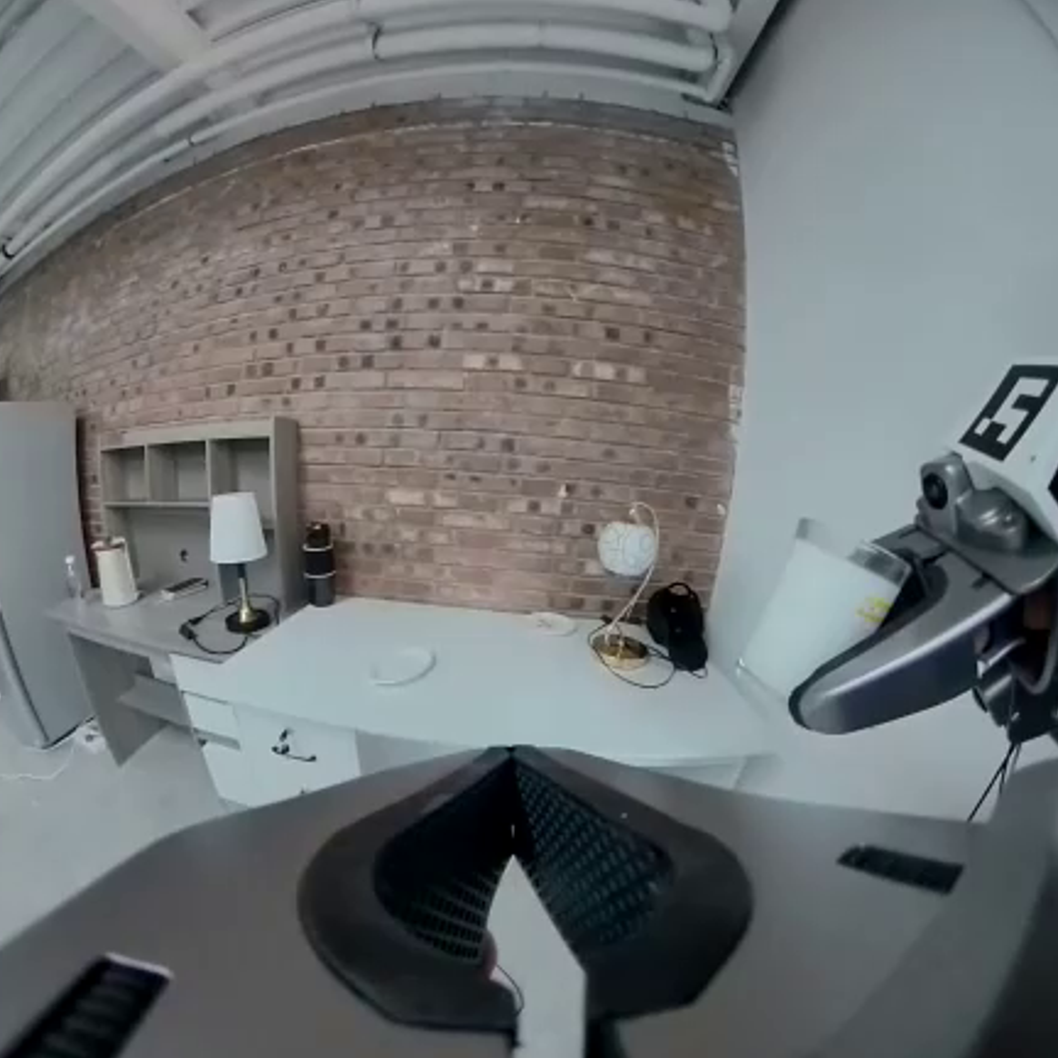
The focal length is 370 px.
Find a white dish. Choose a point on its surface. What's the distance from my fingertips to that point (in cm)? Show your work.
Where the fingertips would meet: pixel (533, 744), depth ≈ 11.0 cm
White dish: pixel (400, 667), depth ≈ 78.4 cm
Forward = object depth - fingertip depth = 78.4 - 11.0 = 67.4 cm
Right of the fingertips ≈ -24.7 cm
Down from the fingertips ≈ 15.2 cm
Straight-line distance = sqrt(forward^2 + right^2 + down^2) = sqrt(67.4^2 + (-24.7)^2 + 15.2^2) = 73.4 cm
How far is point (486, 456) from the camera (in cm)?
103.6
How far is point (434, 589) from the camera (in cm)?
115.7
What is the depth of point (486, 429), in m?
1.014
